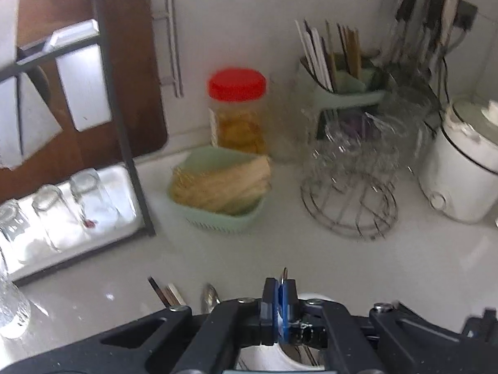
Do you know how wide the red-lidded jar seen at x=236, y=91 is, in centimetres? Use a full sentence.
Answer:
Side to side, the width of the red-lidded jar seen at x=236, y=91 is about 8.6 centimetres.
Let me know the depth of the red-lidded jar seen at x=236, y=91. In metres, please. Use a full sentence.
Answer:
Along the camera's viewing axis, the red-lidded jar seen at x=236, y=91 is 0.419 metres out.
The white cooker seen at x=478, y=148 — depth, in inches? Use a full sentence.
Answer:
Seen from the camera, the white cooker seen at x=478, y=148 lies at a depth of 16.0 inches.
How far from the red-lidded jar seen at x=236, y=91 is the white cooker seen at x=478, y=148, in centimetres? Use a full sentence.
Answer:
The vector from the white cooker seen at x=478, y=148 to the red-lidded jar seen at x=236, y=91 has a length of 38.1 centimetres.
